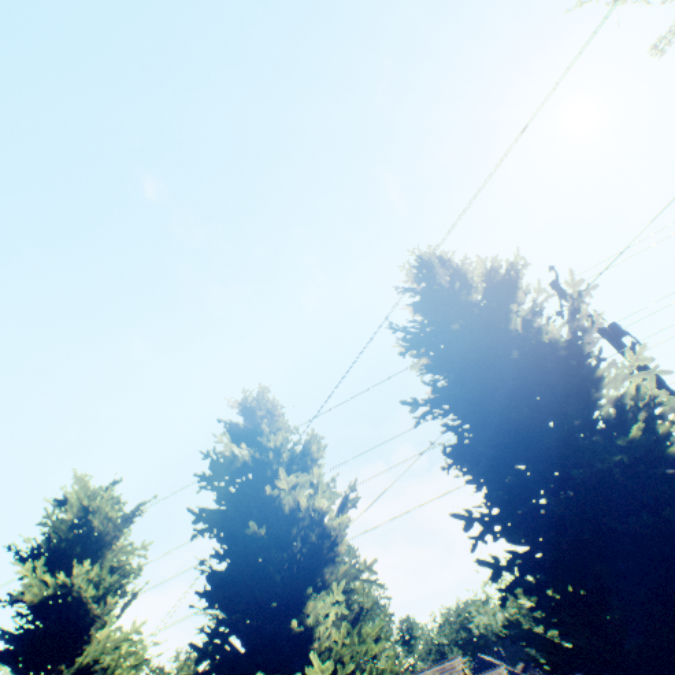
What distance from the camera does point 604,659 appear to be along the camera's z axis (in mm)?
5622

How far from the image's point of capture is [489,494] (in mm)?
6784

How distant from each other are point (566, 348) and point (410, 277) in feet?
14.1

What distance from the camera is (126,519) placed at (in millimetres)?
12086

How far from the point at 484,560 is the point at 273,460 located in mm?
4548

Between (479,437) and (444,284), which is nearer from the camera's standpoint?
(479,437)

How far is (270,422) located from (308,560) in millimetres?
3522

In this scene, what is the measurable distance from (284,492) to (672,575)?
5593mm

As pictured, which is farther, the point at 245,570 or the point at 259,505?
the point at 259,505

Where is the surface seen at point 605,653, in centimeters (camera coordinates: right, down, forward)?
(340, 403, 577)

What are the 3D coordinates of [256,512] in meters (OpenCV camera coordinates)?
(-1.54, 3.31, 8.24)

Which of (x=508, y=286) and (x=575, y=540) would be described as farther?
(x=508, y=286)

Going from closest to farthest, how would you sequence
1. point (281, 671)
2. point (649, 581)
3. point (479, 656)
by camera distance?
point (649, 581), point (281, 671), point (479, 656)

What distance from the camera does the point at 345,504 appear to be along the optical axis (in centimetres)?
956

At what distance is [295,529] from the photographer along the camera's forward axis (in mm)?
7974

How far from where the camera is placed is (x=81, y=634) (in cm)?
953

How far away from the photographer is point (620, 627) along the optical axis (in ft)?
18.0

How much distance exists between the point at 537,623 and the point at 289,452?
16.7ft

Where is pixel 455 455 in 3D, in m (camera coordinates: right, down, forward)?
(2.11, 2.13, 8.02)

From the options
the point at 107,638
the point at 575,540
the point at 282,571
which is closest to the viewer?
the point at 575,540

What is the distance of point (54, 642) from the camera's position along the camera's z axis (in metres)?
9.34

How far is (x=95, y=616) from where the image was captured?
9.70 meters

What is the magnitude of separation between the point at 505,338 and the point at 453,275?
3.32 m
